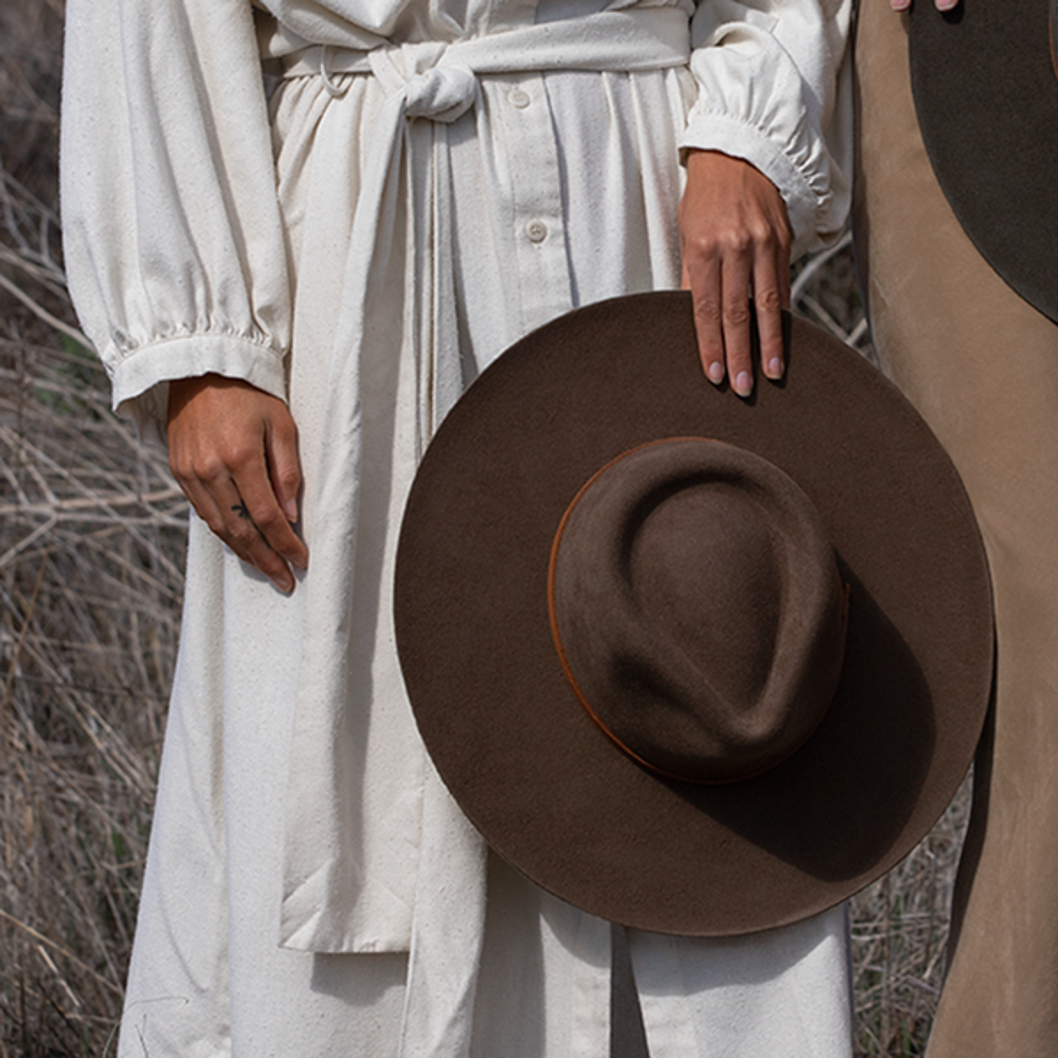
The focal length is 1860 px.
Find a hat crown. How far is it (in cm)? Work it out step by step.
Location: (699, 610)
Edges: (656, 445), (741, 776)
Apparent size = √((741 - 656)² + (776 - 445)²) = 342 px
Physical size ≈ 21.0 cm
Distance from the camera = focal length · physical size / apparent size = 1860 · 21.0 / 342 = 114.2 cm
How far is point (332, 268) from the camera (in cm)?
124.7
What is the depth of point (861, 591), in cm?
123.1
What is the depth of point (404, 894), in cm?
123.4
